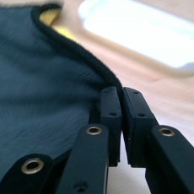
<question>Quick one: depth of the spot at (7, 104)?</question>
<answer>It's roughly 17.4 cm from the lens.</answer>
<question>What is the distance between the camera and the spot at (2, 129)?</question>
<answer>Around 16.3 cm.</answer>
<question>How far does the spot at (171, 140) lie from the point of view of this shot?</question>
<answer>Roughly 6.6 cm from the viewpoint.</answer>
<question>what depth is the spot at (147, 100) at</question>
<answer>It's 18.5 cm away.</answer>
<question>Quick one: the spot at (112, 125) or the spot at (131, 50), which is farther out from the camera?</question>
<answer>The more distant is the spot at (131, 50).</answer>
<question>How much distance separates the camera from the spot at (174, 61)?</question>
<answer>19.6 cm.</answer>
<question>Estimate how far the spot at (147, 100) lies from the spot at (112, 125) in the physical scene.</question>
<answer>About 11.4 cm, straight-line.</answer>
